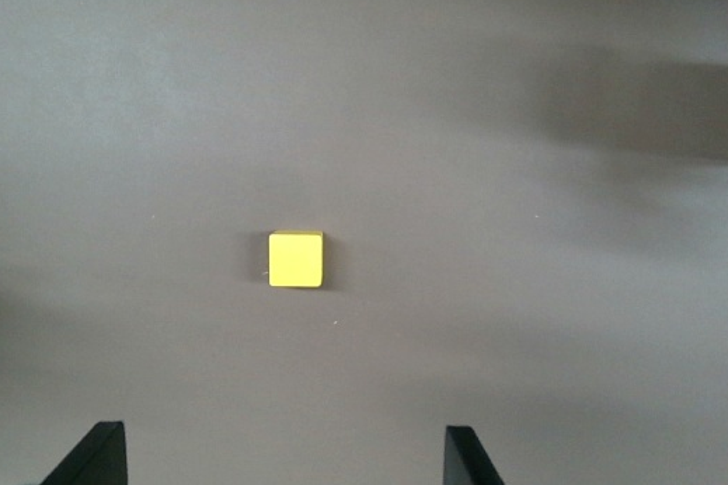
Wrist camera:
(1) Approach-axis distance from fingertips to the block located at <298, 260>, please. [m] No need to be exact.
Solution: 0.38 meters or so.
